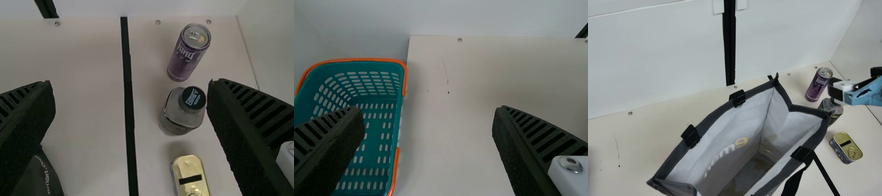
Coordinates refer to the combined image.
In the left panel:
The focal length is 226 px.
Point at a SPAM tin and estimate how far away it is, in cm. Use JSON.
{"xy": [190, 168], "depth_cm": 40.4}
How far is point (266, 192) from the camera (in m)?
0.061
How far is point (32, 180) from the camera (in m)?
0.379
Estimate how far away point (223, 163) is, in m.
0.456
